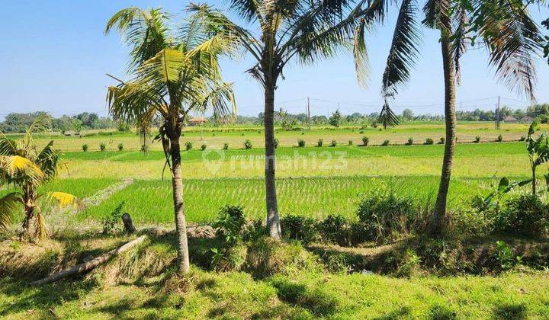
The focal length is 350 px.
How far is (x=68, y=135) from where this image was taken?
65.2m

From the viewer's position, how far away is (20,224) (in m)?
8.22

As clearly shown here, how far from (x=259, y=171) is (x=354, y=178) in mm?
5702

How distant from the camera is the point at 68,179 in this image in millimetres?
15008

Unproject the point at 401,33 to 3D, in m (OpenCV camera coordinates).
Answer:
(1.96, -1.96, 5.41)

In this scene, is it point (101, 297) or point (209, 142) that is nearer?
point (101, 297)

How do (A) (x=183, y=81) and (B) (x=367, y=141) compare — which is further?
(B) (x=367, y=141)

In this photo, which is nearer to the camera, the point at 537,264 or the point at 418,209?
the point at 537,264

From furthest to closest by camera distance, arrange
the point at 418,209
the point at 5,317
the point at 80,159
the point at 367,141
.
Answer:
the point at 367,141 > the point at 80,159 > the point at 418,209 > the point at 5,317

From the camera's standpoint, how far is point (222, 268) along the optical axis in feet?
17.9

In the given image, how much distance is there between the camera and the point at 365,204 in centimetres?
662

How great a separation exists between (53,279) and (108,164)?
659 inches

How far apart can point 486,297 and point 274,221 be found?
10.6ft

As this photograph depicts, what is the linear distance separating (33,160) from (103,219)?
2074 mm

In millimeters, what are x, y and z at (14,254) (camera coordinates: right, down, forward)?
(-4265, 1542, 5734)

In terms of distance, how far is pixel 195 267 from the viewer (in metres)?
5.47

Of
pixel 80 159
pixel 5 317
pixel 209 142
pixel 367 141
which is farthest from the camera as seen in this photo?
pixel 209 142

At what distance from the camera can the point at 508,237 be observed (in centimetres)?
592

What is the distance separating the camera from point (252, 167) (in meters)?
19.7

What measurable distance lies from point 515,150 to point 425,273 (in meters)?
24.9

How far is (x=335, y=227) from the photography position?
658 cm

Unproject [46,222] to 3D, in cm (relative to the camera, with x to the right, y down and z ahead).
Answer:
(-454, 125, 695)

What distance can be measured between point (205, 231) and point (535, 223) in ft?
18.9
